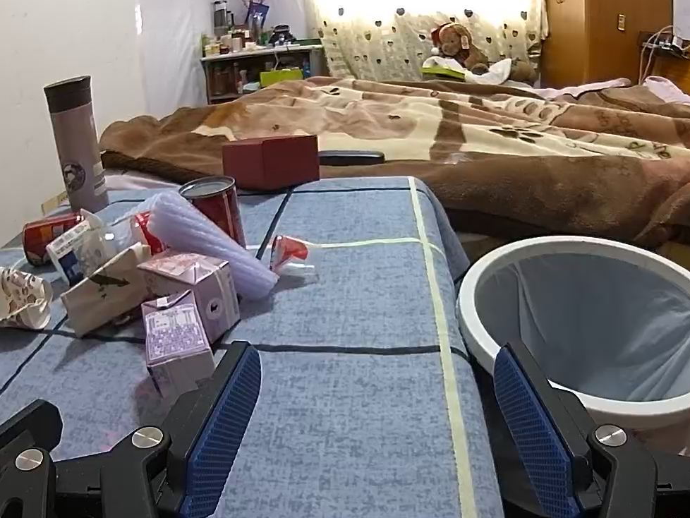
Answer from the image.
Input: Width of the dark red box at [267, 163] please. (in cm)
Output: ~6.9cm
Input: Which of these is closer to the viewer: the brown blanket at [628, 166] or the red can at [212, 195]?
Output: The red can
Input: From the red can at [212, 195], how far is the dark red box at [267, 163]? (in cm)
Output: ~21.1cm
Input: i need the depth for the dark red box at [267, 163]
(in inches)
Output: ~21.1in
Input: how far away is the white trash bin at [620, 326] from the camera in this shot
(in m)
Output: ~0.381m
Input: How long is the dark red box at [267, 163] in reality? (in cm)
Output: ~13.4cm
